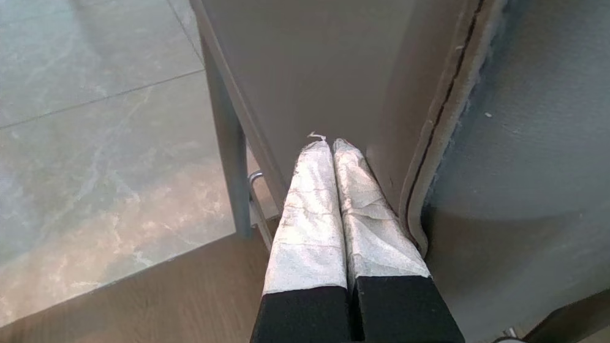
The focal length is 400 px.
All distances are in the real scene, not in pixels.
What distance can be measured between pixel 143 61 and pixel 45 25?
0.457 m

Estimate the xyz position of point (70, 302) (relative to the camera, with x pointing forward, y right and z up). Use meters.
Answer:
(0.775, -0.468, -0.263)

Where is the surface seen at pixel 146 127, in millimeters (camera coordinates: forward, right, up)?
(1100, -441, 122)

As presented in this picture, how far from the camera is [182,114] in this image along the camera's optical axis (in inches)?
44.82

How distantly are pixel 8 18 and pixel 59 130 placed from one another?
27.79 inches

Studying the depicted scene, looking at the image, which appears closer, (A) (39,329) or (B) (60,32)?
(A) (39,329)

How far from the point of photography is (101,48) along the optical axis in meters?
1.334

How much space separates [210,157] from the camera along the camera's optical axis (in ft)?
3.415

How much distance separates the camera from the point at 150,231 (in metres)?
0.888

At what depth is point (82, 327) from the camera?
0.746m

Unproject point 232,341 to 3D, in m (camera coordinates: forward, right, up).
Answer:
(0.742, -0.136, -0.322)

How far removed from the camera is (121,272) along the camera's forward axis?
822 mm

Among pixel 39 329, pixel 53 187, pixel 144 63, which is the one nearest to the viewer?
pixel 39 329

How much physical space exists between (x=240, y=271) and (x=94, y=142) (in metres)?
0.569

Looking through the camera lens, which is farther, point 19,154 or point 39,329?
point 19,154

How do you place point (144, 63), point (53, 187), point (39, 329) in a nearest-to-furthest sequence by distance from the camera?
1. point (39, 329)
2. point (53, 187)
3. point (144, 63)

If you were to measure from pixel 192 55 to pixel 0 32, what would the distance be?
70.6cm

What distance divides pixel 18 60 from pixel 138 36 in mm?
385

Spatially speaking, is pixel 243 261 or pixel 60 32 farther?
pixel 60 32

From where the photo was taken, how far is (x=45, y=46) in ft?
4.365

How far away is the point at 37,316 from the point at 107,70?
79.5 centimetres

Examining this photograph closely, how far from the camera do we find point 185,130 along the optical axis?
1.099 meters

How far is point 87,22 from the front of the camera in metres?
1.435
